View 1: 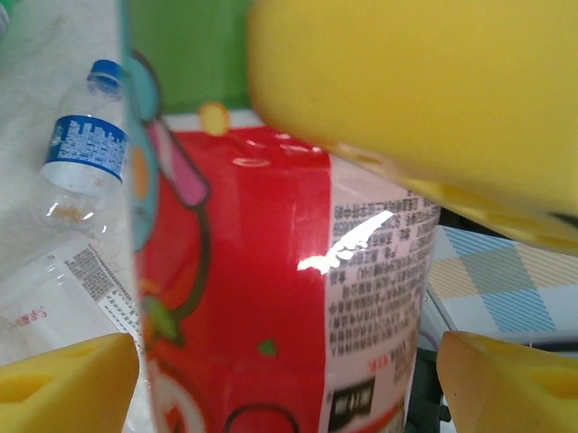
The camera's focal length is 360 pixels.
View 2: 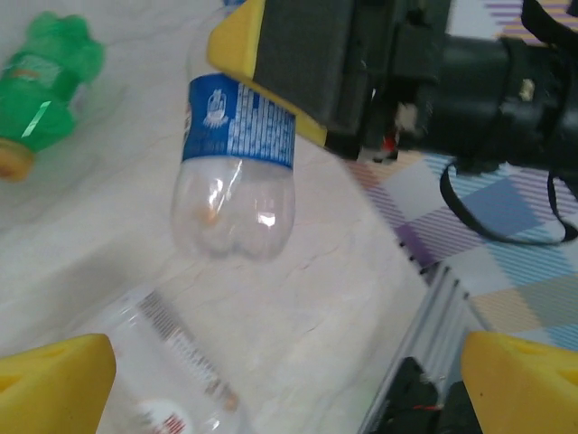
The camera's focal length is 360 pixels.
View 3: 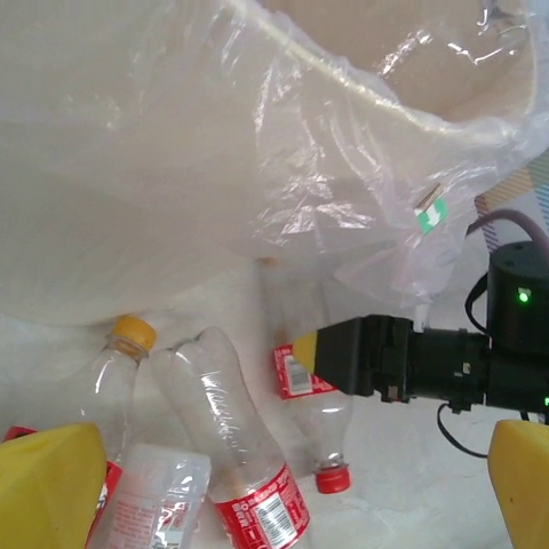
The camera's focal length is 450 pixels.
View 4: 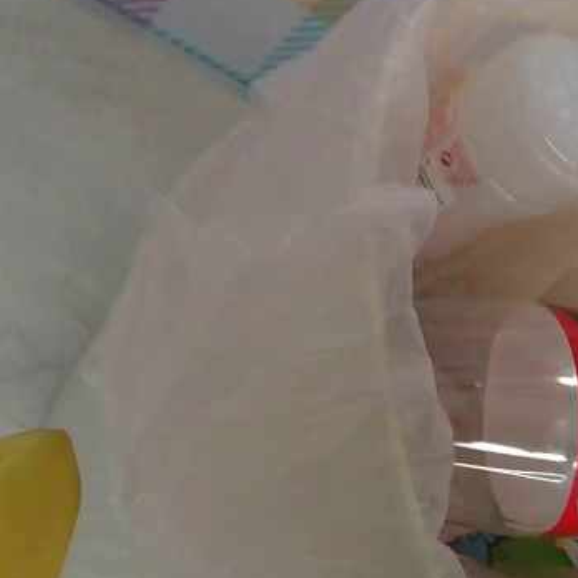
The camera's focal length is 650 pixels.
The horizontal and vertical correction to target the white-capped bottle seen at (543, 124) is 6.5 centimeters to the right and 1.0 centimeters up.
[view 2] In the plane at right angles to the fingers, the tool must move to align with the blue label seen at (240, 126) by 2.1 centimeters to the left and 3.9 centimeters up.
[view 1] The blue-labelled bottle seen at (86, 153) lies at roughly 26.0 centimeters from the camera.
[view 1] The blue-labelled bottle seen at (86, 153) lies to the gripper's left.
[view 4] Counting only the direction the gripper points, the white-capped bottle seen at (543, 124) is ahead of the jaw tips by 12.6 centimeters.
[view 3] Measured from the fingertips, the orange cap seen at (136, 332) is 23.8 centimeters away.
